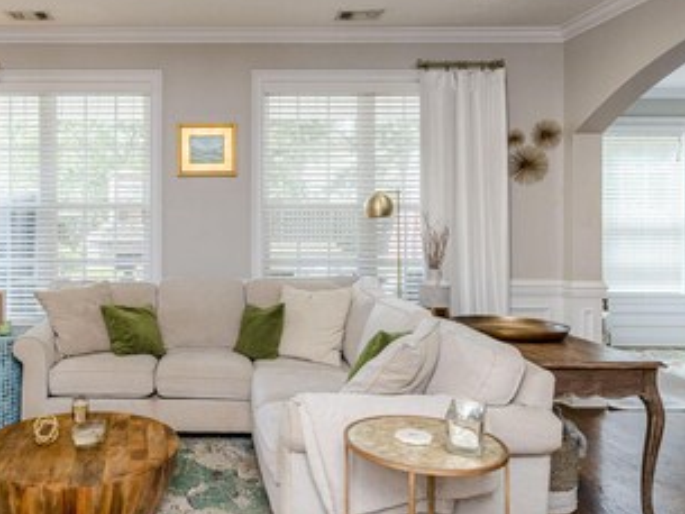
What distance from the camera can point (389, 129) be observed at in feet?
15.0

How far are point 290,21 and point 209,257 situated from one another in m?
1.80

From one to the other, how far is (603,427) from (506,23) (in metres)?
2.84

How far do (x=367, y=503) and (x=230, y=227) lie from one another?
2.64 m

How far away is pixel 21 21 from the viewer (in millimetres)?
3698

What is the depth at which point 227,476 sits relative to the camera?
2936 millimetres

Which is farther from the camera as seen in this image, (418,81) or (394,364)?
(418,81)

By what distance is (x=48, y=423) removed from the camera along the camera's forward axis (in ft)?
7.94

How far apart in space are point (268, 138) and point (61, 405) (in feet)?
7.86

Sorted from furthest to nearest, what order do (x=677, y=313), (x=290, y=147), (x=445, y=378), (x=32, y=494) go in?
(x=677, y=313), (x=290, y=147), (x=445, y=378), (x=32, y=494)

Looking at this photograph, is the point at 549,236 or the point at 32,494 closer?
the point at 32,494

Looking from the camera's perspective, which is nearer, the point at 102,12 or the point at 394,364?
the point at 394,364

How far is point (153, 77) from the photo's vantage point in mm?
4107

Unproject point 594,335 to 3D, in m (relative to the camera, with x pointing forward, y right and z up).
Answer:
(4.86, 1.75, -0.57)

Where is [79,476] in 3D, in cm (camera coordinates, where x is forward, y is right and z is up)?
(211, -103, -86)

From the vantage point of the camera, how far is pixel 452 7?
415 centimetres

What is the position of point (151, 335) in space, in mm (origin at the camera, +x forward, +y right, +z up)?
(3504, -1218, -500)

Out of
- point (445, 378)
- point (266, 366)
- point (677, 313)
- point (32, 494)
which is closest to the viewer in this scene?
point (32, 494)

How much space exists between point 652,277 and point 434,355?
5.44 m

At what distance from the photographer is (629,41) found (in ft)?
13.8

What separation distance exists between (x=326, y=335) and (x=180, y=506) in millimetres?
1382

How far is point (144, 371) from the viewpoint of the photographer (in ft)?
10.8

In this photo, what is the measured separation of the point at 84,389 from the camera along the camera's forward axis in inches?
125
